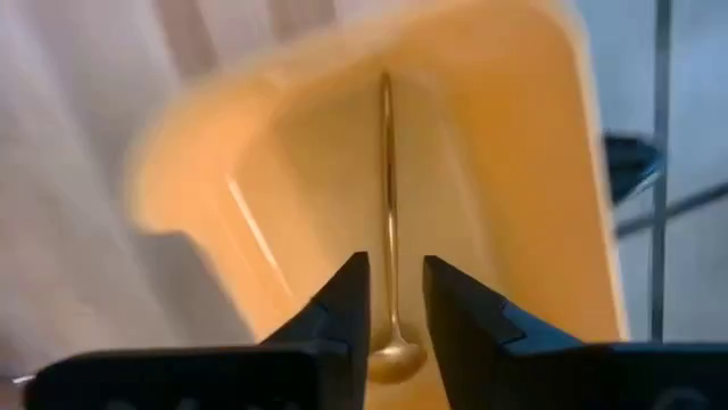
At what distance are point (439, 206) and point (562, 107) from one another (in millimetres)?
84

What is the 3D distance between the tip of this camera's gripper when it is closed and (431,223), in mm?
100

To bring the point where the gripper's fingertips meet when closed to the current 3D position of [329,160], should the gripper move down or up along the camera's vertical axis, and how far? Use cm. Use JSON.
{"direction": "up", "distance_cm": 4.1}

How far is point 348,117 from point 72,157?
0.390 feet

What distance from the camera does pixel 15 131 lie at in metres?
0.14

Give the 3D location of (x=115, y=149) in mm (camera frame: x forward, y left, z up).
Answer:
(154, 108, 24)

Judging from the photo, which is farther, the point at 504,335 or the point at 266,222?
the point at 266,222

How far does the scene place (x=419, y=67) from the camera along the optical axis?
18.5 centimetres

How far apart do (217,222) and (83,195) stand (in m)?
0.05

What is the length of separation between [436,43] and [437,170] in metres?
0.06

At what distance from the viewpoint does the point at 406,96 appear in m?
0.19

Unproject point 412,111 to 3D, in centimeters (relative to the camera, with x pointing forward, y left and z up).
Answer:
(19.0, -2.2, 4.9)

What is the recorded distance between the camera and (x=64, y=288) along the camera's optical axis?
160 mm

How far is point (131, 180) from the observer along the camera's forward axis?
15.8cm

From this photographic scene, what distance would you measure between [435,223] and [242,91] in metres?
0.12

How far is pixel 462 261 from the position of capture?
0.708 ft

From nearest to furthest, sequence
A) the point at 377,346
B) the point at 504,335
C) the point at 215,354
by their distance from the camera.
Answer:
the point at 215,354
the point at 504,335
the point at 377,346

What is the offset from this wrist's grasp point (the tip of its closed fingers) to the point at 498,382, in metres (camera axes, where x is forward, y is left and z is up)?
(-0.049, -0.011, -0.011)

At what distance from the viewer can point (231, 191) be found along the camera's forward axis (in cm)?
17.2

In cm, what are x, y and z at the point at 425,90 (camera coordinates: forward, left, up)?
(18.9, -2.9, 5.9)

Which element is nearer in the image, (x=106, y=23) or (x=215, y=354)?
(x=215, y=354)

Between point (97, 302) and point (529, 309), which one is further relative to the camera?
point (529, 309)

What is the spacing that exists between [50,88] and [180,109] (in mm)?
46

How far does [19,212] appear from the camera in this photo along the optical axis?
14.9 cm

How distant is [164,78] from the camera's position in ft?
0.51

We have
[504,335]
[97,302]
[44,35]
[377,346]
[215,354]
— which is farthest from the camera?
[377,346]

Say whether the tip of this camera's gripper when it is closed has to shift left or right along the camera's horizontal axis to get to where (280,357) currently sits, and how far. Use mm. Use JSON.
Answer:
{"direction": "left", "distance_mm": 19}
